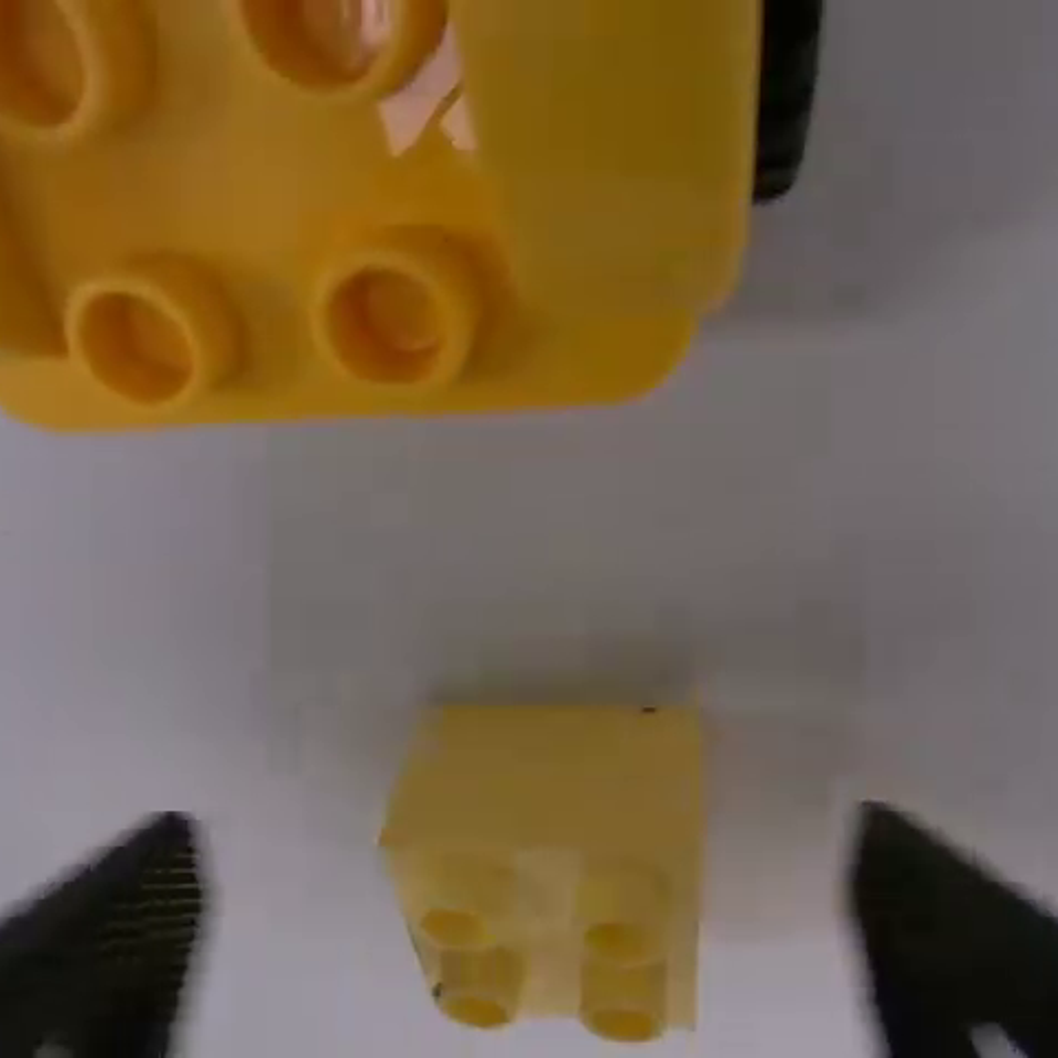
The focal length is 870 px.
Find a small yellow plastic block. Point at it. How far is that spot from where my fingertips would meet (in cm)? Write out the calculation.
Where the fingertips would meet: pixel (522, 856), depth ≈ 9.5 cm
Small yellow plastic block: pixel (545, 827), depth ≈ 8.1 cm
Forward = object depth − fingertip depth = 8.1 − 9.5 = -1.4 cm
Right of the fingertips ≈ 0.2 cm
Down from the fingertips ≈ -0.8 cm
Total distance = √(forward² + right² + down²) = √((-1.4)² + 0.2² + (-0.8)²) = 1.6 cm
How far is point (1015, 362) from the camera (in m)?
0.067
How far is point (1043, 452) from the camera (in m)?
0.071
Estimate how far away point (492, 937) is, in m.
0.085
